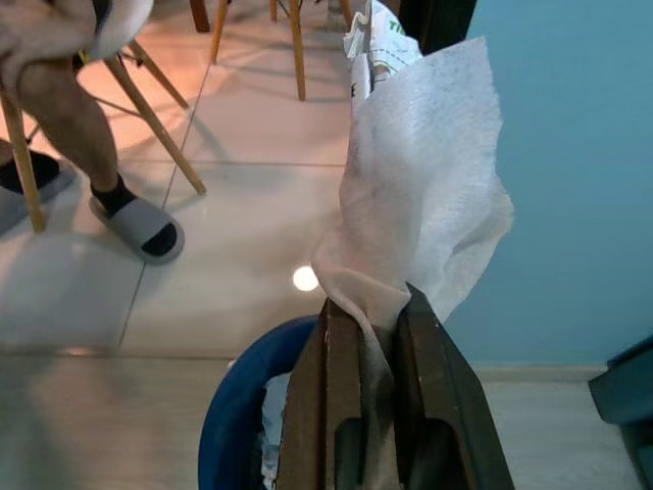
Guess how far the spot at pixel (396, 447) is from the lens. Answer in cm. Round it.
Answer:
8 cm
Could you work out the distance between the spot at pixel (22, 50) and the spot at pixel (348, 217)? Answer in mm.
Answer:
573 mm
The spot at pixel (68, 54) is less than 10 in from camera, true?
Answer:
no
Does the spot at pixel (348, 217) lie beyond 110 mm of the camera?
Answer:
no
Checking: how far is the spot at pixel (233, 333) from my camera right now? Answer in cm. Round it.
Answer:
81 cm
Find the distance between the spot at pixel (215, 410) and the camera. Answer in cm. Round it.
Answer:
44 cm
